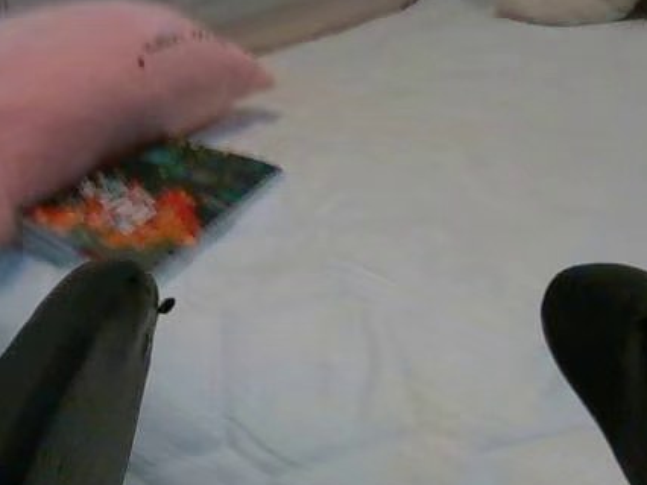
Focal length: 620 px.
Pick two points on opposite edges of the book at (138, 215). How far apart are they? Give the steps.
Actual size ≈ 20.5 cm
Opposite edges: (56, 262), (245, 155)
Size in pixels = √((245 - 56)² + (262 - 155)²) = 217 px
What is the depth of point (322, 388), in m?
0.366
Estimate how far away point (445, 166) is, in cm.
60.4
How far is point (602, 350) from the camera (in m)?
0.088
